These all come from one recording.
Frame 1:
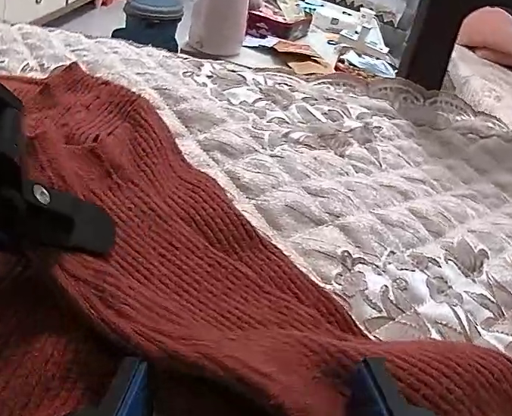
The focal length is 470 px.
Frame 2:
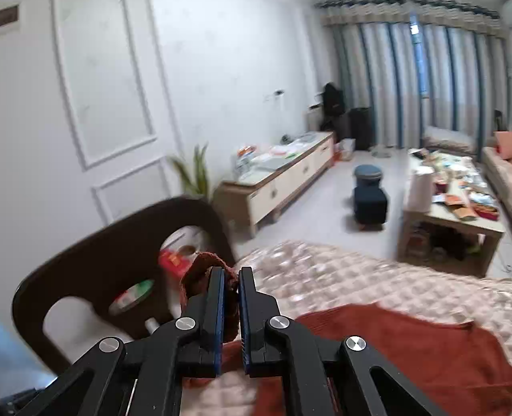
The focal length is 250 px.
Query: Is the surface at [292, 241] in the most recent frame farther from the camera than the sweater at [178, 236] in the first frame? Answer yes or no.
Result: yes
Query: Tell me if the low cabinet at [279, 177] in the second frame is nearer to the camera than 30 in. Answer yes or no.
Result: no
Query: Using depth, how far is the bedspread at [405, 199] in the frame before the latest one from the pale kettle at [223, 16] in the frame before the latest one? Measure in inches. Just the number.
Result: 37.9
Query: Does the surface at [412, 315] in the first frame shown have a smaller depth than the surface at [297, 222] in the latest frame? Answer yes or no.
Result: yes
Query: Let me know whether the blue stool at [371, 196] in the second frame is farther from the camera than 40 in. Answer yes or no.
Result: yes
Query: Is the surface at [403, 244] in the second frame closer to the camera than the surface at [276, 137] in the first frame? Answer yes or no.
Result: no
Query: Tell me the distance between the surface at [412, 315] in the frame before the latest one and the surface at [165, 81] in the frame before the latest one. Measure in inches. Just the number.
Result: 8.1
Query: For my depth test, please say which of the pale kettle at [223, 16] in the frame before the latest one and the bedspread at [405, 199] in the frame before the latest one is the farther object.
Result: pale kettle
